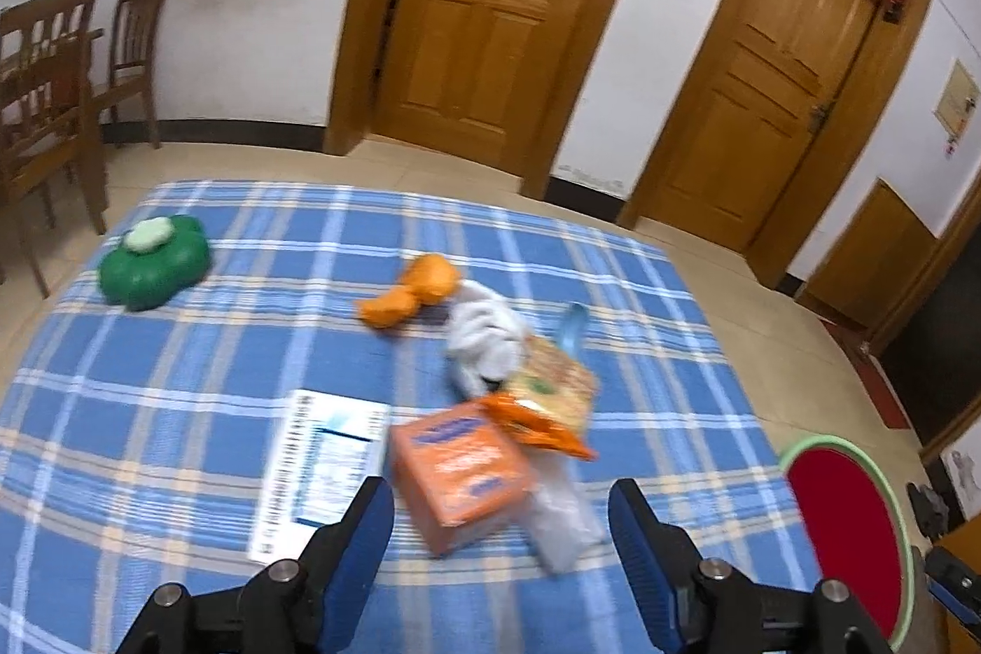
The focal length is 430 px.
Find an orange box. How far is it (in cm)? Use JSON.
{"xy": [462, 478], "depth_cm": 16.3}
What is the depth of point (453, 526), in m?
0.153
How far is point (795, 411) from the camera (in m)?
1.320
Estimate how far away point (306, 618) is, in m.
0.063
